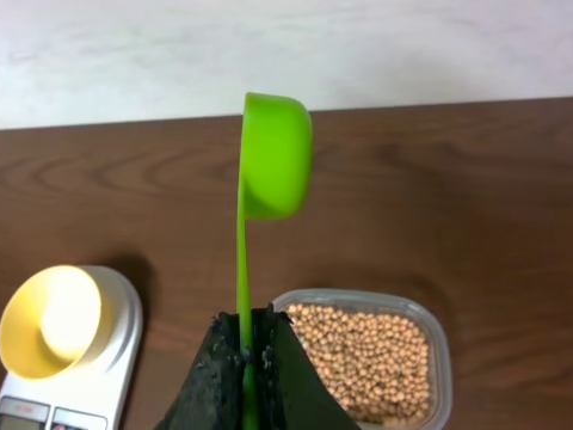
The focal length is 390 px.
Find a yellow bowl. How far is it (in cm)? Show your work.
Pixel: (54, 332)
Opposite edges: (35, 275), (69, 370)
Span in the image = sqrt((69 - 35)^2 + (370 - 275)^2) = 101 px
Real span: about 11.1 cm
Distance from the camera = focal length * real span / span in the image = 390 * 11.1 / 101 = 42.9 cm
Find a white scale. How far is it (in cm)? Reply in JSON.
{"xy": [72, 401], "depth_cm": 41.9}
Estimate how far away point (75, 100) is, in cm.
61.7
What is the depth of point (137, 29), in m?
0.482
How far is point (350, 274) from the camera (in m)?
0.441
